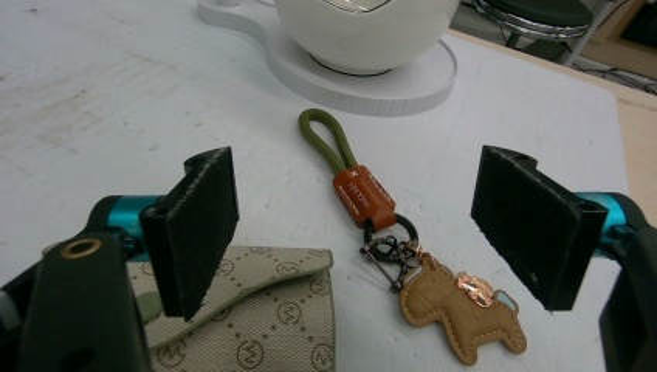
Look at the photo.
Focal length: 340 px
From the look of it, the beige monogrammed fabric pouch seen at x=256, y=326 is 11.2 cm from the camera.
In this photo, of the white ceramic bowl seen at x=364, y=30 and the keychain seen at x=372, y=210, the one closer to the camera is the keychain.
The distance separating the keychain seen at x=372, y=210 and the beige monogrammed fabric pouch seen at x=256, y=326 is roughly 8.2 cm.
The extra depth of pixel x=498, y=19 over pixel x=244, y=45 is 60.8 cm.
Pixel x=374, y=76 has a depth from the camera of 26.1 cm.
The actual distance between the white ceramic bowl seen at x=364, y=30 and pixel x=498, y=19 is close to 89.5 cm.
The actual distance between pixel x=374, y=76 and pixel x=333, y=228 is close to 14.0 cm.
Relative to the camera, pixel x=333, y=228 sits at a depth of 17.6 cm.
